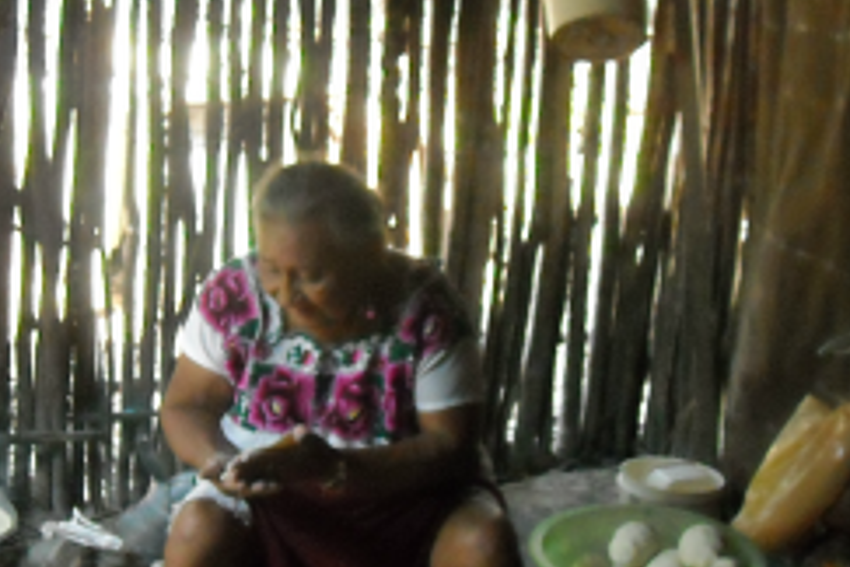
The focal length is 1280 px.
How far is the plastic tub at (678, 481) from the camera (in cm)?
374.6
